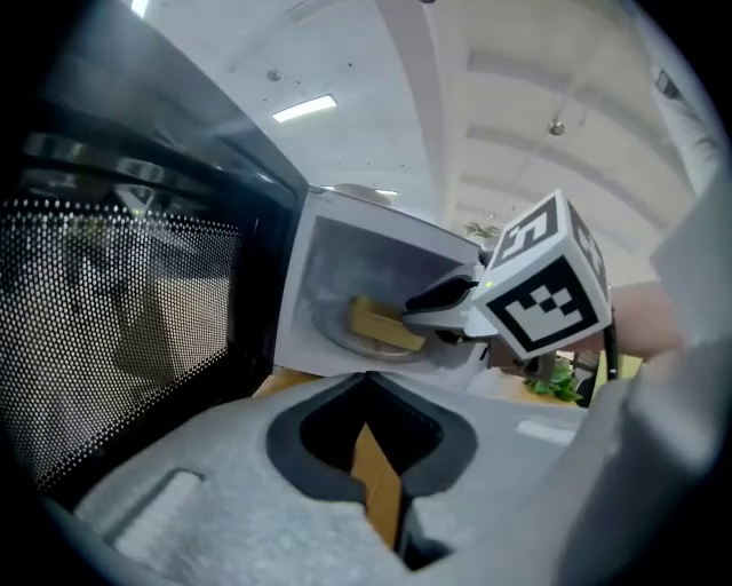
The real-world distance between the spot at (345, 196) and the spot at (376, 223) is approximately forty-seven millimetres.
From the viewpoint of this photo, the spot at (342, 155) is three thousand eight hundred twenty-six millimetres away.
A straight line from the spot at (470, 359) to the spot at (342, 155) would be five thousand one hundred forty millimetres long.
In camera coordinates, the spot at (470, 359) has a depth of two hundred fifty-two millimetres.
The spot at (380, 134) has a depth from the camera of two thousand eight hundred thirty-one millimetres.
